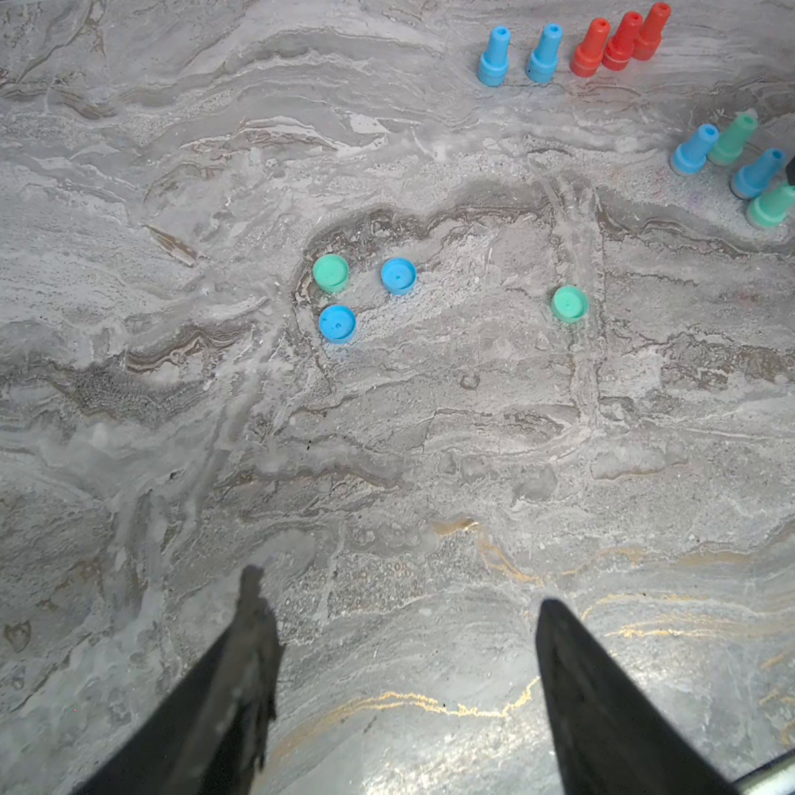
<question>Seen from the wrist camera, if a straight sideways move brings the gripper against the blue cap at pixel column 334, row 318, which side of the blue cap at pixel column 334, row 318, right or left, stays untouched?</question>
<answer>Left</answer>
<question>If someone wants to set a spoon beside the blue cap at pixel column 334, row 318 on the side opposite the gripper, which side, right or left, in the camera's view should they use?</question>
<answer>Left</answer>
